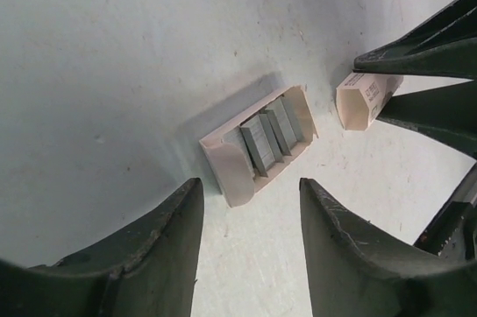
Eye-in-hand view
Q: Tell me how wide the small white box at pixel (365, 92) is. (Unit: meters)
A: 0.029 meters
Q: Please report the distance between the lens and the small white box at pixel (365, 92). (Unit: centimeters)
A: 21.7 centimeters
